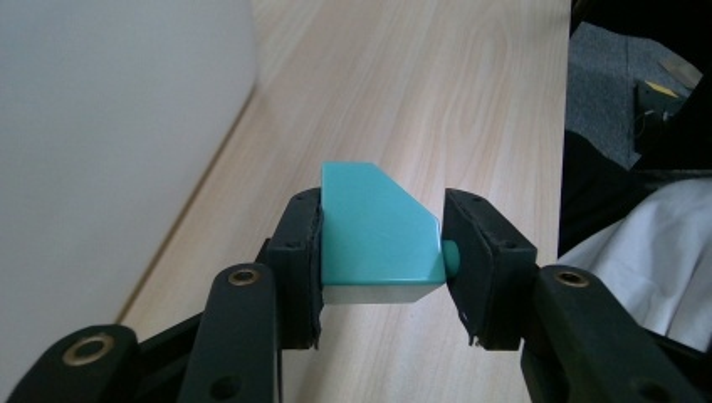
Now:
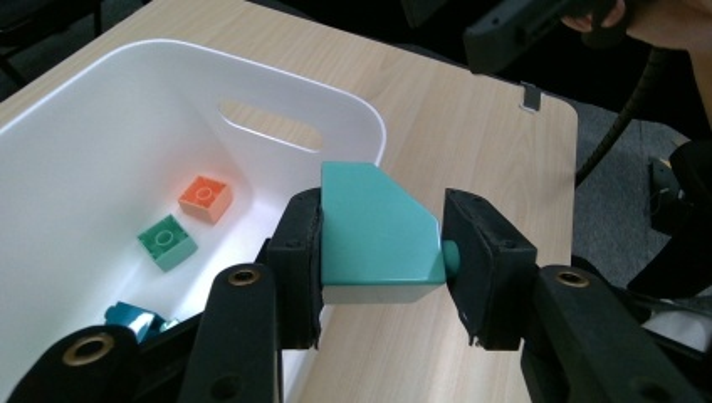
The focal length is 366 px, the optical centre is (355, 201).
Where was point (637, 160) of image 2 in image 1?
[622, 82]
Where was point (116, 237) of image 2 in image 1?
out of view
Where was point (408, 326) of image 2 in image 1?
hidden
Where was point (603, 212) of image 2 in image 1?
[586, 136]
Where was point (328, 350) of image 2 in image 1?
[210, 216]
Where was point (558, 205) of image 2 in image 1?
[547, 47]
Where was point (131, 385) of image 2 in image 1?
on the gripper
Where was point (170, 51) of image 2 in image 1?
out of view
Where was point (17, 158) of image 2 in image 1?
out of view
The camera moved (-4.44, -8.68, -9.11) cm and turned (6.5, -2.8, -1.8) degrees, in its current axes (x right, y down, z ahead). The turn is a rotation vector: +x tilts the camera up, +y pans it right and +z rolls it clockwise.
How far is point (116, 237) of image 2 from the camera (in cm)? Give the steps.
Same point in image 1: out of view, so can't triangulate
Estimated depth: about 27.3 cm
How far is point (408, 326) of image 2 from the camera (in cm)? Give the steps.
Same point in image 1: hidden, so can't triangulate
Estimated depth: about 29.4 cm
